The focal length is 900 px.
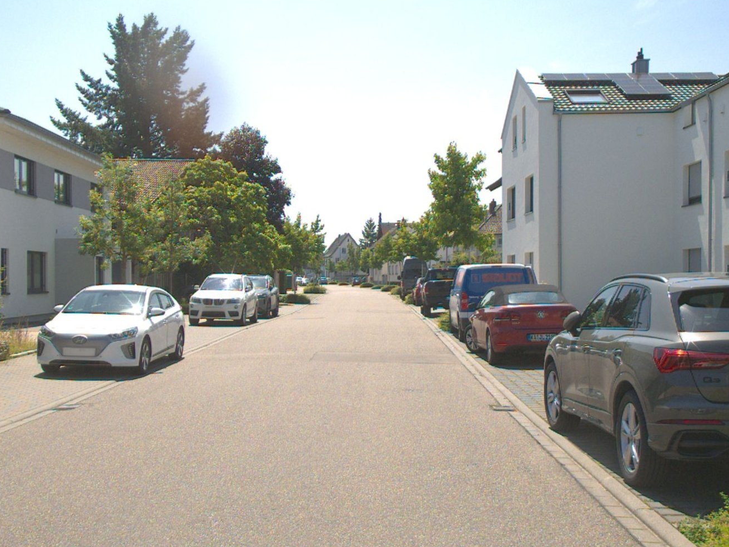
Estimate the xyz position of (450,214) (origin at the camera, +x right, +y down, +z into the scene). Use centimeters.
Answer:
(264, -172, 2756)

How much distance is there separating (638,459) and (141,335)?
10.1m

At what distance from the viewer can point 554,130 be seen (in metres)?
33.4

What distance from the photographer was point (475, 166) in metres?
28.6

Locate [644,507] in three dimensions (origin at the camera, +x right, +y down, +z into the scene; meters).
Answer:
(1.97, 1.57, 6.32)

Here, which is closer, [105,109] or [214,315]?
[214,315]

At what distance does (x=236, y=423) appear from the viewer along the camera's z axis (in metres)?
9.95

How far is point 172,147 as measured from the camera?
70812 mm

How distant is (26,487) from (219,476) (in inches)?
59.2

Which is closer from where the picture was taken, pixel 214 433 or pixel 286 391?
pixel 214 433

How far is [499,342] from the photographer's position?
16307 millimetres

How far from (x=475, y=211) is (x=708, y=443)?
2142cm

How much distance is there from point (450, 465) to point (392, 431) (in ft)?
5.92

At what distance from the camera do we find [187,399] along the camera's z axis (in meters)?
12.3

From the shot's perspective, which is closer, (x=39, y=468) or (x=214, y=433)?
(x=39, y=468)

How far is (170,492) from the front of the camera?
22.7 ft

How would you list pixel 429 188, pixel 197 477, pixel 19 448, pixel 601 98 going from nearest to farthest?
1. pixel 197 477
2. pixel 19 448
3. pixel 429 188
4. pixel 601 98

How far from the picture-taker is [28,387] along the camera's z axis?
44.6 feet

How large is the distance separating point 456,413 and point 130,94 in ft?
202

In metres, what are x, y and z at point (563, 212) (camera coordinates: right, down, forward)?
(7.39, -2.13, 33.37)

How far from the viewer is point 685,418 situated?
20.7 feet

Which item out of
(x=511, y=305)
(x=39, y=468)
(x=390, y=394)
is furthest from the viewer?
(x=511, y=305)

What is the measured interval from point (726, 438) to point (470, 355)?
42.2 feet
